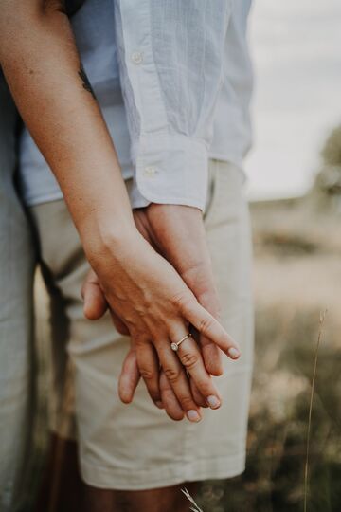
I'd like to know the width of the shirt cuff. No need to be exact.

Somewhere near 7 cm.

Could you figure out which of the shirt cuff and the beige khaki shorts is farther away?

That's the beige khaki shorts.

